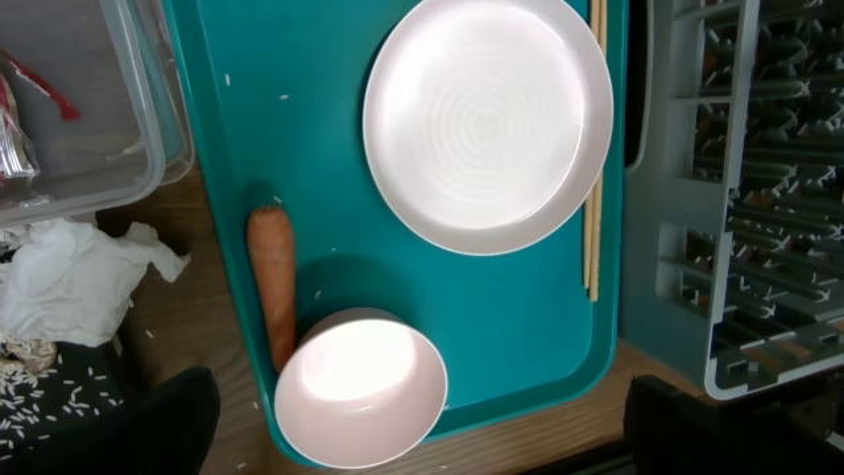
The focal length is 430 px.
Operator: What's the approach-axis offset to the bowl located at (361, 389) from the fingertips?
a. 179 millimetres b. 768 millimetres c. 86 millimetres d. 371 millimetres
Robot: a
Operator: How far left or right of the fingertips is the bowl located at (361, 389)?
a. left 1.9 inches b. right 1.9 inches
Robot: a
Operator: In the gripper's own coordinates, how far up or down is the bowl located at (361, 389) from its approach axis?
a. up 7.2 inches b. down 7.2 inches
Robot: b
